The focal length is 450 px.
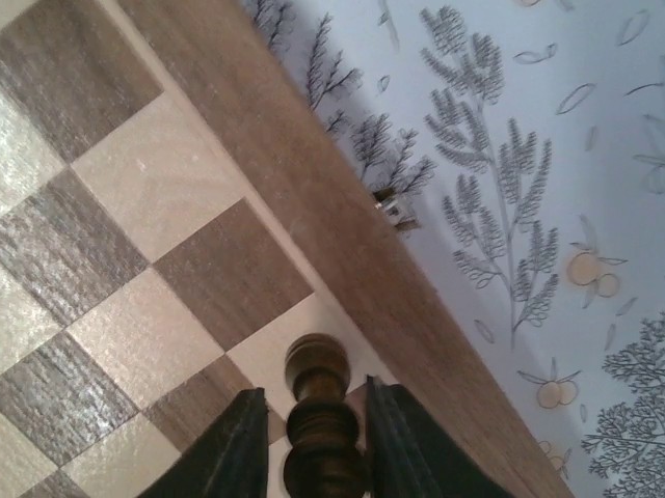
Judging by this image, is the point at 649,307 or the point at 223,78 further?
the point at 649,307

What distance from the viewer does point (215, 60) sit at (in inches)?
4.06

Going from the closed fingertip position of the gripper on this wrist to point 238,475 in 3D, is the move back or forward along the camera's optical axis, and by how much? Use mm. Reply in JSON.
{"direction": "back", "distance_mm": 36}

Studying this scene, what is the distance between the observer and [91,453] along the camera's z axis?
0.123 m

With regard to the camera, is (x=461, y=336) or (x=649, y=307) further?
(x=649, y=307)

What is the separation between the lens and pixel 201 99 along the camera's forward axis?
0.105 metres

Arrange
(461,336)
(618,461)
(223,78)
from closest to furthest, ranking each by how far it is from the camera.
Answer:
(223,78) < (461,336) < (618,461)

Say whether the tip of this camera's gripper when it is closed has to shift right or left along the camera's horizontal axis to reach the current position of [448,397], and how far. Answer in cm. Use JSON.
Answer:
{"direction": "right", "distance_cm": 3.5}

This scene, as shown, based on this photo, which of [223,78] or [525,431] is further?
[525,431]

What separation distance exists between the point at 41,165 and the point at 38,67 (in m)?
0.022

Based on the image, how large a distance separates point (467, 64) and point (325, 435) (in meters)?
0.112

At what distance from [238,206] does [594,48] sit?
11.5 centimetres

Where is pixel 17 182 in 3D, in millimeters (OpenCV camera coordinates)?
(-77, -16, 105)

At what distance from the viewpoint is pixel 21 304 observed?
0.111 metres

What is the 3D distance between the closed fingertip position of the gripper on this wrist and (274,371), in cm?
3.1

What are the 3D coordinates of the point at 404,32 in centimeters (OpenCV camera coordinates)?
(2.0, -6.2, 12.9)

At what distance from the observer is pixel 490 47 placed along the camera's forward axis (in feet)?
0.432

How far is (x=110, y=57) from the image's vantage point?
101 millimetres

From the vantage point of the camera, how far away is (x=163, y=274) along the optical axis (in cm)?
11.3

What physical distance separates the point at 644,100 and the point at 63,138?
0.541ft

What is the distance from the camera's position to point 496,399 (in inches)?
5.19

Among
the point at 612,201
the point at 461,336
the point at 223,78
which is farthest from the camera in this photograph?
the point at 612,201

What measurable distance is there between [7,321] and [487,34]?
0.154 m

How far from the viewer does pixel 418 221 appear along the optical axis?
13.7 cm

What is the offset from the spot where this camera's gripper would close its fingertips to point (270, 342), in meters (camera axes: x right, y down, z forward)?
(-0.015, -0.009, 0.026)

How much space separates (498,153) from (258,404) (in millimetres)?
106

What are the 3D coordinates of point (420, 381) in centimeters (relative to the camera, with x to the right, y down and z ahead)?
(2.5, 3.8, 12.8)
